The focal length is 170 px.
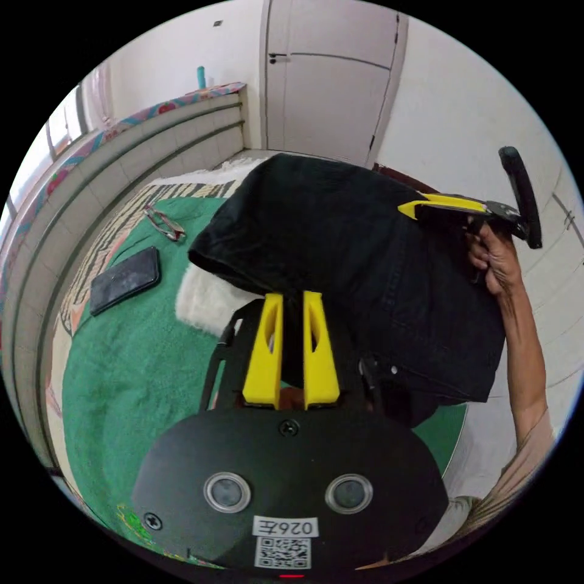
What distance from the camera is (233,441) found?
40 millimetres

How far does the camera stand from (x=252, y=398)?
0.197ft

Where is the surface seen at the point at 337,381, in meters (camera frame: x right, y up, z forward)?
(0.018, -0.037, 0.067)

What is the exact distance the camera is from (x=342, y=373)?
0.070 m

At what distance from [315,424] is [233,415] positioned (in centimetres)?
2.8

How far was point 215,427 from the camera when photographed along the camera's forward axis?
4.3 centimetres

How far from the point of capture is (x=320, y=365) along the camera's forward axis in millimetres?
73

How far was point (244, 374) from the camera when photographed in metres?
0.068

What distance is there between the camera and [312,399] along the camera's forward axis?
61 millimetres

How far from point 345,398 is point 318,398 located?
0.037 feet

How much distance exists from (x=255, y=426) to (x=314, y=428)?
0.063 feet

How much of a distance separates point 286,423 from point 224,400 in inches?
1.07

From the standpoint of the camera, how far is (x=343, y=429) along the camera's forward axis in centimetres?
4.5

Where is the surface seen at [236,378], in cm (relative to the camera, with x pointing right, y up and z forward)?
(-2.5, -3.5, 6.6)

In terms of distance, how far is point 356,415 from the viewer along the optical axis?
0.048 m

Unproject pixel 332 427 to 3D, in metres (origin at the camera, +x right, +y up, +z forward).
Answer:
(0.012, -0.043, 0.046)

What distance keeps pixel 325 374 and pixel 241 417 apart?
0.039 metres
